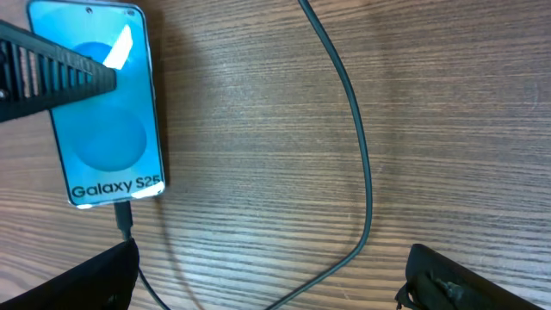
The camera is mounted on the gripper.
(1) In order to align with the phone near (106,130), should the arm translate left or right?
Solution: Left.
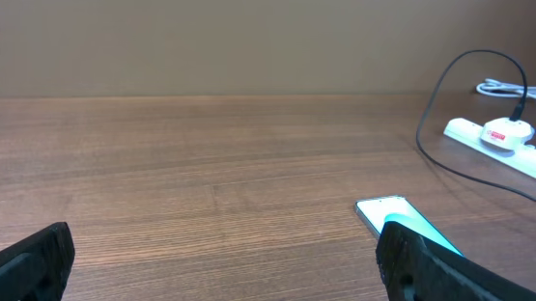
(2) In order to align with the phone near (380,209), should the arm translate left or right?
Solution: Right.
